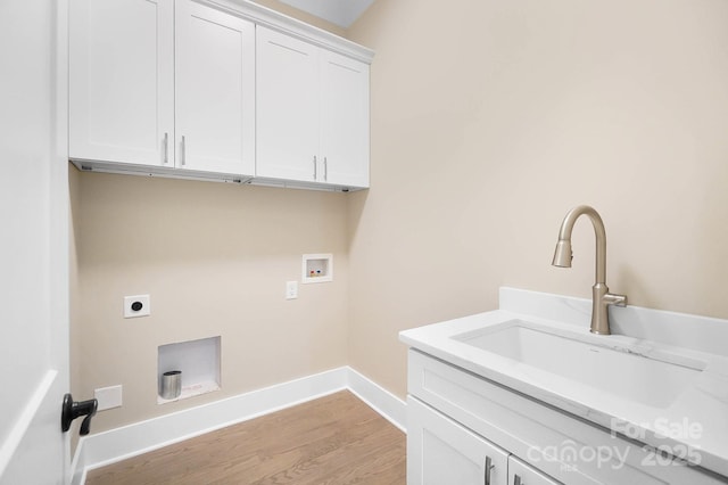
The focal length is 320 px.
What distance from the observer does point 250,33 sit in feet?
5.82

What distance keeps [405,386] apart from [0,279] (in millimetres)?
1894

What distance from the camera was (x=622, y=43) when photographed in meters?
1.05

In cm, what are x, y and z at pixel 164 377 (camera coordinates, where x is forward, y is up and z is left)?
(187, -79, 116)

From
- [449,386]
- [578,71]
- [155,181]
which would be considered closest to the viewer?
[449,386]

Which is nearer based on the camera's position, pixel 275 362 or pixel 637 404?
pixel 637 404

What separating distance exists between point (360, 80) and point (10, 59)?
2.03 meters

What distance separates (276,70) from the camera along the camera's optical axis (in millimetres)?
1869

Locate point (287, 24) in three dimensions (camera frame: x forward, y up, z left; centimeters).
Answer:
(187, 127, 45)

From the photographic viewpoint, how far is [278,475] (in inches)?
62.1

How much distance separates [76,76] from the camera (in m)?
1.35

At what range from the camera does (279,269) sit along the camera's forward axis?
2.19 m

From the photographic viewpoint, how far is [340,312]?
8.07ft

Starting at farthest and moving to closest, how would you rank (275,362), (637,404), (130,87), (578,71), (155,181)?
1. (275,362)
2. (155,181)
3. (130,87)
4. (578,71)
5. (637,404)

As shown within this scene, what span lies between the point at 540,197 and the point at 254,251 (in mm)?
1654

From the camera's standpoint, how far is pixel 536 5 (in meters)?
1.29

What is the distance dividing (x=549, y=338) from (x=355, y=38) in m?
2.35

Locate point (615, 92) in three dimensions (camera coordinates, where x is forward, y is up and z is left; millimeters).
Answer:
(1072, 501, -843)

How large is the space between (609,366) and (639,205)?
1.70ft

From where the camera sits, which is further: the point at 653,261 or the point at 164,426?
the point at 164,426

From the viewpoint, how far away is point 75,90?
4.42 ft

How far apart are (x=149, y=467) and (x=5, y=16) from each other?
199 centimetres

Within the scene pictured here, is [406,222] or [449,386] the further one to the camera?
[406,222]
